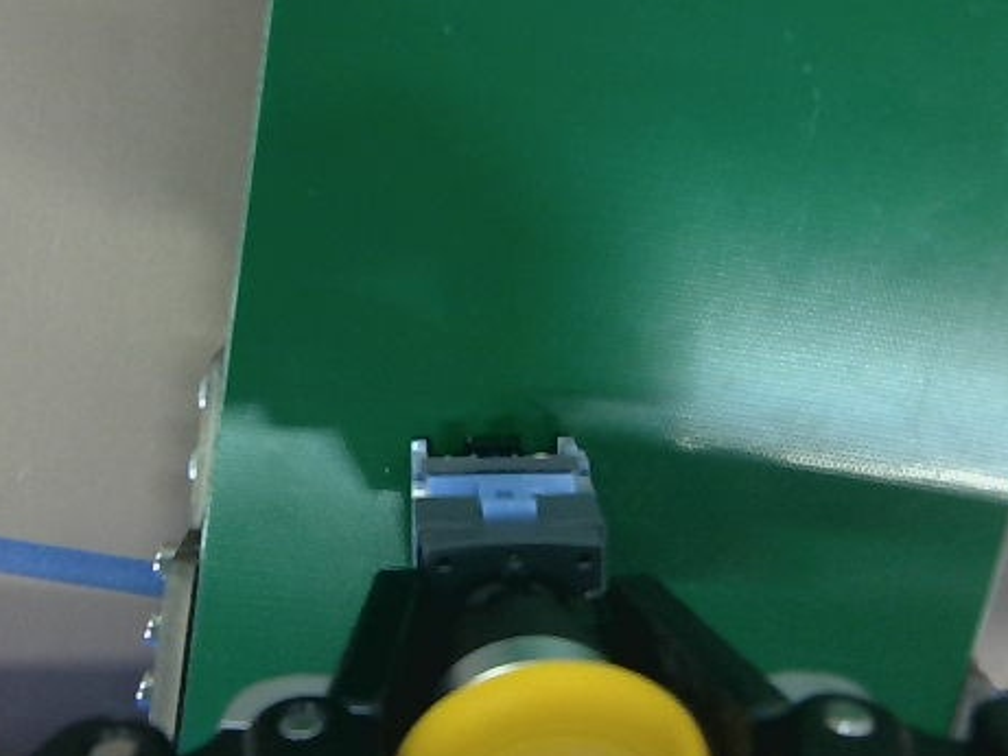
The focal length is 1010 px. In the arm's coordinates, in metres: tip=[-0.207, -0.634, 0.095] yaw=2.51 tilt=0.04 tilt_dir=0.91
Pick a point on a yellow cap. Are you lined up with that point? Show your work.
Yellow cap: pixel (545, 722)
Spot straight below the gripper: (504, 546)
Gap right in the picture ~ 0.001 m
Gap up in the picture ~ 0.013 m, after correcting for the viewing angle (in raw pixels, the point is below the landing spot)
Picture right, in the arm's axes = (cos(yaw), sin(yaw)) = (cos(2.51), sin(2.51)) = (-0.807, 0.590)
Picture up, in the arm's axes = (-sin(yaw), cos(yaw)) = (-0.590, -0.807)
Move = gap right * picture right + gap up * picture up = 0.001 * (-0.807, 0.590) + 0.013 * (-0.590, -0.807) = (-0.008, -0.010) m
Goal = tip + move = (-0.207, -0.634) + (-0.008, -0.010) = (-0.215, -0.644) m
Length of the move = sqrt((-0.008)**2 + (-0.010)**2) = 0.013 m
Lined up (within 0.02 m)? 0.013 < 0.02, so yes
